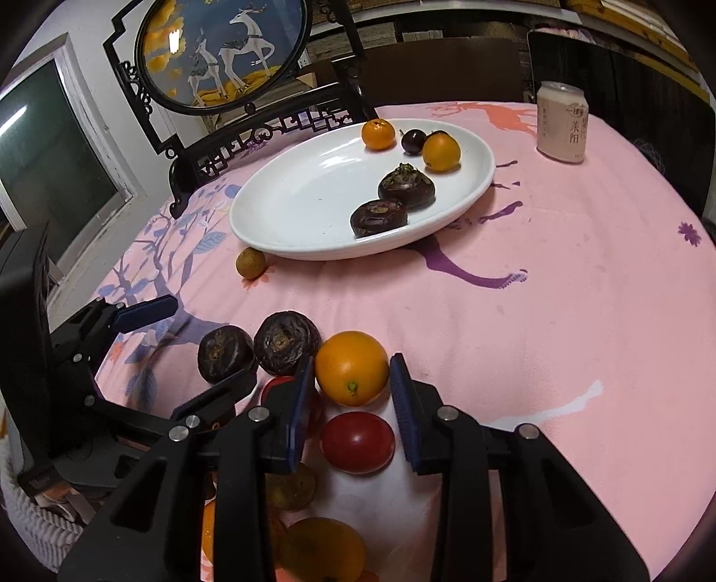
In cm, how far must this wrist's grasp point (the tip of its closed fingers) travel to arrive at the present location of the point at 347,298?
5.7

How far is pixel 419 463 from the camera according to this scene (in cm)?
6.2

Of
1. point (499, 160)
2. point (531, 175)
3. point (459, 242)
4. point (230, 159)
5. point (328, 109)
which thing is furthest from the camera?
point (230, 159)

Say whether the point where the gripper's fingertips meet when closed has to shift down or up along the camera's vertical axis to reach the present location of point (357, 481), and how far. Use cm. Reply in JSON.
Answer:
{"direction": "down", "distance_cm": 5.0}

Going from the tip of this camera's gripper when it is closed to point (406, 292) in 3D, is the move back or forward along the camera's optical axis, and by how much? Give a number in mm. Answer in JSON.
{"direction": "forward", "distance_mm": 38}

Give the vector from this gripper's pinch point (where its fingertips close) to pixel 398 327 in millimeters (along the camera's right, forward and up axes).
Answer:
(23, 24, 17)

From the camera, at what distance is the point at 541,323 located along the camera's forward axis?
0.127 m

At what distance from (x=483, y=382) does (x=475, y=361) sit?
1.2 centimetres

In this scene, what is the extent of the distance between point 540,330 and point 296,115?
444 mm

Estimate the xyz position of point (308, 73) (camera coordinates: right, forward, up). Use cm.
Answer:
(-19.1, 87.0, 91.2)

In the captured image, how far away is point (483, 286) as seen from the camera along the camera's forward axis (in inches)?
6.04

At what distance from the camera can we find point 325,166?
1.007 ft

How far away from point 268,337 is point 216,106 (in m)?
0.418

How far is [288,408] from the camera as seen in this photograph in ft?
0.267

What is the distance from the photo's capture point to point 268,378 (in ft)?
0.503

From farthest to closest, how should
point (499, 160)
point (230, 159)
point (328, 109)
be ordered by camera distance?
1. point (230, 159)
2. point (328, 109)
3. point (499, 160)

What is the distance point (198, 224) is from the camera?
33.0 cm

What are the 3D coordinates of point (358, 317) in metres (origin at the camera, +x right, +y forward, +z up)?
(0.002, 0.165, -0.015)

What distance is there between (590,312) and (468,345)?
0.271 ft

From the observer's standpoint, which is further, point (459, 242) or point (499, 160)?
point (499, 160)

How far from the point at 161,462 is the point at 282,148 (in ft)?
1.601

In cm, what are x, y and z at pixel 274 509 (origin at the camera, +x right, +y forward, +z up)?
(-3.9, 10.0, -10.6)

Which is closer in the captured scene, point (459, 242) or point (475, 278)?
point (475, 278)

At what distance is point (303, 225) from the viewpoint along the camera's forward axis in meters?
0.235

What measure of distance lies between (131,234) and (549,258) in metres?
1.437

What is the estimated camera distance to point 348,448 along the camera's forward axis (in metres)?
0.098

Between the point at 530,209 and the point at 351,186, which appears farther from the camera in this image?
the point at 351,186
